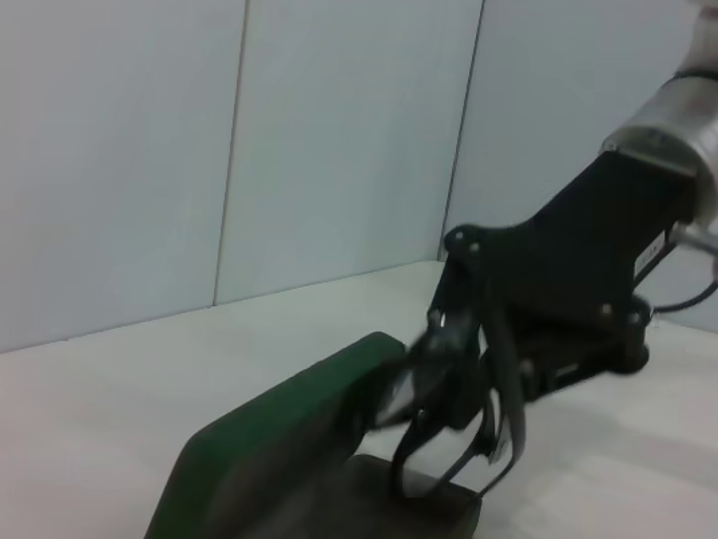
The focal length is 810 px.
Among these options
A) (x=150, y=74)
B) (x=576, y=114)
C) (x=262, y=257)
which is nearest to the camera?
(x=150, y=74)

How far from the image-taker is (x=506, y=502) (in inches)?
15.99

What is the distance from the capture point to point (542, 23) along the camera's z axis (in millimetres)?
855

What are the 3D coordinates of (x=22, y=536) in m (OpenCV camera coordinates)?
(-0.132, 0.105, 0.317)

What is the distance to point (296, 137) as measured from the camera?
667mm

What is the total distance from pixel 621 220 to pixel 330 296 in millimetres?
401

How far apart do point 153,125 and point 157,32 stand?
0.191ft

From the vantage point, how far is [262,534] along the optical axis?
30.4 centimetres

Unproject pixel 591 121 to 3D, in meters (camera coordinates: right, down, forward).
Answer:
(0.237, -0.152, 0.845)

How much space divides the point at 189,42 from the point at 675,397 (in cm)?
42.2

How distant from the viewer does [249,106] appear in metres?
0.61

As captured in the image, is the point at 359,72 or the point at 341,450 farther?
the point at 359,72

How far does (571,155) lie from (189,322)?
18.32 inches

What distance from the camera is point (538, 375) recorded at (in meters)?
0.34

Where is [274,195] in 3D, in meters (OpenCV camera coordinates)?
(-0.069, -0.060, 0.664)

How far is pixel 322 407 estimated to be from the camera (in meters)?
0.30

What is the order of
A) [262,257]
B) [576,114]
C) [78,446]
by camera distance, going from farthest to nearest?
[576,114] > [262,257] > [78,446]

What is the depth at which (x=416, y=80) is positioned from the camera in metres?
0.81

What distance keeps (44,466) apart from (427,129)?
58.2cm

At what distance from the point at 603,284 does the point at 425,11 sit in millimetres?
521

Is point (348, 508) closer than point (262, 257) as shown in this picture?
Yes

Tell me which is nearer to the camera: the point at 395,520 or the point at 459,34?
the point at 395,520

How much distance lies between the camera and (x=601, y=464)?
466mm
